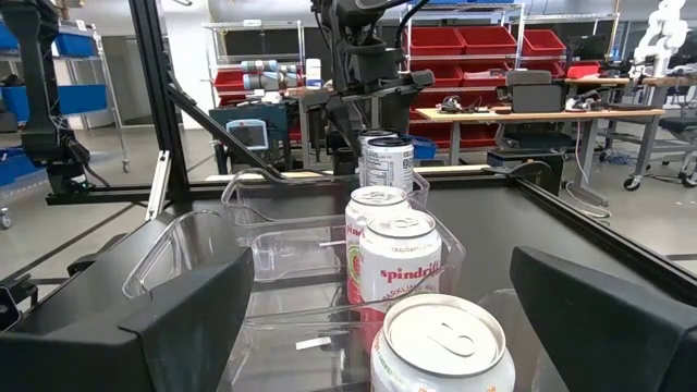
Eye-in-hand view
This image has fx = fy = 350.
(1) How much more must the gripper move forward for its fingers to be level with the silver can seen at (439, 352)?
Solution: 2.6 cm more.
(2) how much do we translate the arm in the plane perpendicular to the gripper's axis to target the silver can seen at (439, 352)
Solution: Just 2.9 cm to the right and 6.3 cm down.
